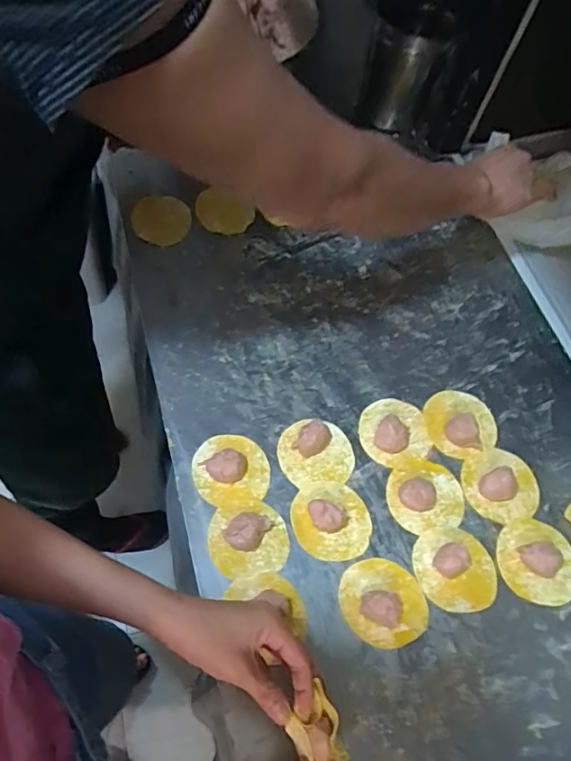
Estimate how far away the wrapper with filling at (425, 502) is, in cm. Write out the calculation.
Edges: (385, 497), (464, 498)
Actual size ~ 8.1 cm
Apparent size = sqrt((464 - 385)**2 + (498 - 497)**2) = 79 px
Focal length ~ 540 px
Depth = focal length * actual size / apparent size = 540 * 8.1 / 79 = 55.4 cm
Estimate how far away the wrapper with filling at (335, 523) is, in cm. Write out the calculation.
Edges: (290, 523), (371, 523)
Actual size ~ 8.1 cm
Apparent size = 371 - 290 = 81 px
Depth = focal length * actual size / apparent size = 540 * 8.1 / 81 = 54.0 cm
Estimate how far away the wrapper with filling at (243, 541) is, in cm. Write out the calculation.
Edges: (207, 543), (290, 543)
Actual size ~ 8.1 cm
Apparent size = 290 - 207 = 83 px
Depth = focal length * actual size / apparent size = 540 * 8.1 / 83 = 52.7 cm
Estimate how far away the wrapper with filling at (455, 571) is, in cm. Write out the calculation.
Edges: (413, 571), (496, 571)
Actual size ~ 8.0 cm
Apparent size = 496 - 413 = 83 px
Depth = focal length * actual size / apparent size = 540 * 8.0 / 83 = 52.0 cm
